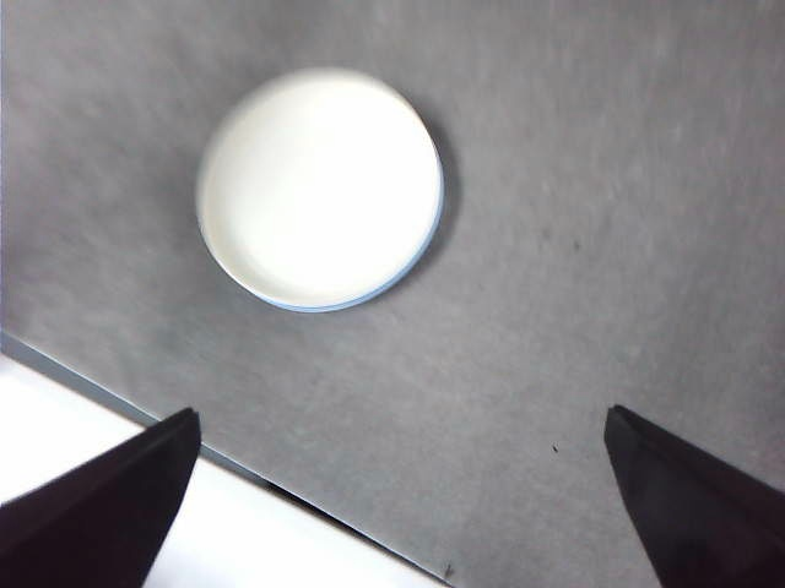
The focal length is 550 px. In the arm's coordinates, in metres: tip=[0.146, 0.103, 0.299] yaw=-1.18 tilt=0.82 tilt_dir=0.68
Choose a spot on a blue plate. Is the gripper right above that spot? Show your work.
Blue plate: pixel (405, 271)
Spot straight below the gripper: (521, 496)
Error right in the picture: about -0.074 m
Error up in the picture: about 0.162 m
Picture right, in the arm's axes = (cos(yaw), sin(yaw)) = (cos(-1.18), sin(-1.18)) = (0.381, -0.925)
Picture up, in the arm's axes = (-sin(yaw), cos(yaw)) = (0.925, 0.381)
Move = error right * picture right + error up * picture up = -0.074 * (0.381, -0.925) + 0.162 * (0.925, 0.381) = (0.122, 0.130) m
Goal = tip + move = (0.146, 0.103) + (0.122, 0.130) = (0.268, 0.233) m
Length of the move = sqrt(0.122^2 + 0.130^2) = 0.178 m
Lined up (within 0.02 m)? 0.178 >= 0.02, so no
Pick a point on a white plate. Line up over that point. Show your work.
White plate: pixel (319, 184)
Spot straight below the gripper: (521, 496)
Error right in the picture: about -0.152 m
Error up in the picture: about 0.255 m
Picture right, in the arm's axes = (cos(yaw), sin(yaw)) = (cos(-1.18), sin(-1.18)) = (0.381, -0.925)
Picture up, in the arm's axes = (-sin(yaw), cos(yaw)) = (0.925, 0.381)
Move = error right * picture right + error up * picture up = -0.152 * (0.381, -0.925) + 0.255 * (0.925, 0.381) = (0.178, 0.238) m
Goal = tip + move = (0.146, 0.103) + (0.178, 0.238) = (0.324, 0.341) m
Length of the move = sqrt(0.178^2 + 0.238^2) = 0.297 m
Lined up before moving (within 0.02 m)? 0.297 >= 0.02, so no
